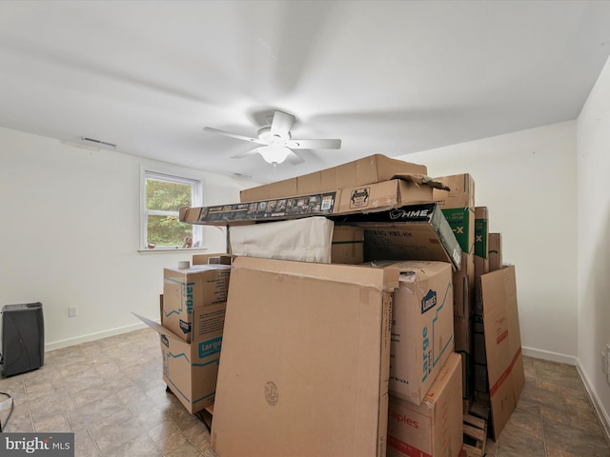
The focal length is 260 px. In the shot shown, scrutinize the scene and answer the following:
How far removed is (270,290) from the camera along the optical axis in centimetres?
127

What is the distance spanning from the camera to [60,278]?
9.66 feet

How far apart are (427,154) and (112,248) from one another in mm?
4305

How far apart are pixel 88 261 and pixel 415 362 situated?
148 inches

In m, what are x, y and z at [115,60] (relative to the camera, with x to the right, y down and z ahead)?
(-1.23, -1.09, 1.68)

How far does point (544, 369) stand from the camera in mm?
2393

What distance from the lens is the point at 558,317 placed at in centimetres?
257

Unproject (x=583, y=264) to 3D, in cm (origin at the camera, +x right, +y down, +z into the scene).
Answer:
(245, 31, 227)

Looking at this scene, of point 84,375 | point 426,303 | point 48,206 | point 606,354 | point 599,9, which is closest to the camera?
point 426,303

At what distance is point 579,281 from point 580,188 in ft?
2.82

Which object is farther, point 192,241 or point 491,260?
point 192,241

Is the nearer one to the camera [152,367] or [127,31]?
[127,31]

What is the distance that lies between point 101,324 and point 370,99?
155 inches

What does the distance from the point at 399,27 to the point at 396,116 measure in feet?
3.58

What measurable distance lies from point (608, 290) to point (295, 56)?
99.9 inches

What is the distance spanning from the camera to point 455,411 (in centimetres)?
116

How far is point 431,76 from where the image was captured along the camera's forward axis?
1.84 m

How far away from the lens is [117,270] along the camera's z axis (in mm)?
3383

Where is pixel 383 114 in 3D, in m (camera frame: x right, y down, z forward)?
(0.73, -1.06, 2.41)

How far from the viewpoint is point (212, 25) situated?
141 cm

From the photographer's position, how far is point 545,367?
2451 mm

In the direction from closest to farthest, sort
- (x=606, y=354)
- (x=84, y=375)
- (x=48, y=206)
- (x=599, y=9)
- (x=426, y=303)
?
(x=426, y=303) < (x=599, y=9) < (x=606, y=354) < (x=84, y=375) < (x=48, y=206)

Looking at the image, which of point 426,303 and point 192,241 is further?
point 192,241
